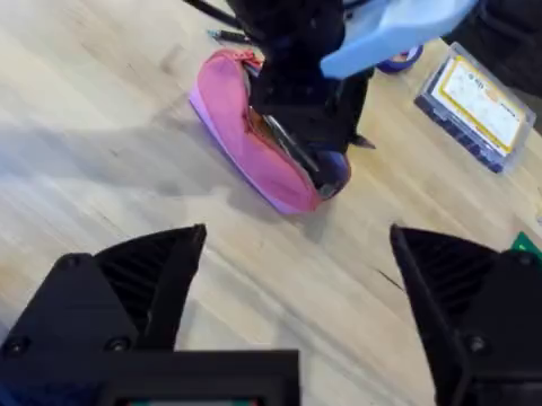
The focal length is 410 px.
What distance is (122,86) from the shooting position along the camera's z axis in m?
0.512

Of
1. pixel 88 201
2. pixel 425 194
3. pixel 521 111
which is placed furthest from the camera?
pixel 521 111

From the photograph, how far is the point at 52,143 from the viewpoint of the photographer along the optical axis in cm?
47.2

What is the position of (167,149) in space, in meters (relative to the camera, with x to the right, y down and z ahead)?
(-0.125, -0.065, 0.510)

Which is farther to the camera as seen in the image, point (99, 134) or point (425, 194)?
point (425, 194)

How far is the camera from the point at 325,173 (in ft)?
1.679

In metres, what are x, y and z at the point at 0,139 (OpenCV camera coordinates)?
(-0.289, -0.069, 0.458)

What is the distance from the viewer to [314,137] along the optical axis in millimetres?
330

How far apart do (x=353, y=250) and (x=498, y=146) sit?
30.4 cm

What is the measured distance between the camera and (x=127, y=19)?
21.03 inches

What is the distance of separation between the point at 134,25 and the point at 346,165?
324 millimetres

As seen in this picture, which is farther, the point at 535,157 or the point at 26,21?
the point at 535,157

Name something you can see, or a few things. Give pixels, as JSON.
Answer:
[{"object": "black pen", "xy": [291, 143]}, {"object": "clear box", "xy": [480, 106]}]

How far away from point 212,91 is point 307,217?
19.8cm

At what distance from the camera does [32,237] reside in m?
0.445

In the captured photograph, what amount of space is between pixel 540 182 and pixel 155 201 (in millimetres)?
642

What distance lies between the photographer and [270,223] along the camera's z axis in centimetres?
52.8

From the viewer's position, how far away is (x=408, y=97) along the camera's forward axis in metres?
0.650
